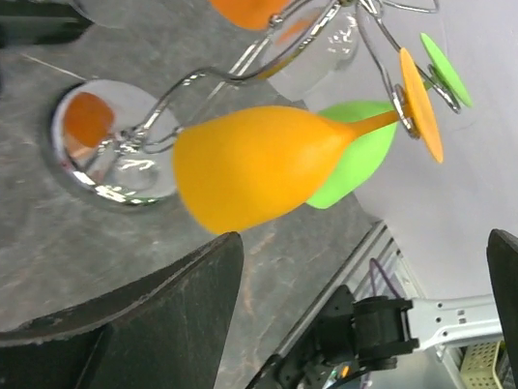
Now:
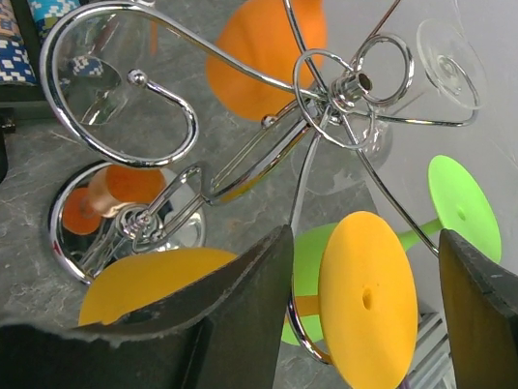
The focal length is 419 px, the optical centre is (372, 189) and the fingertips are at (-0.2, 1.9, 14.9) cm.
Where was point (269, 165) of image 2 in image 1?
[301, 46]
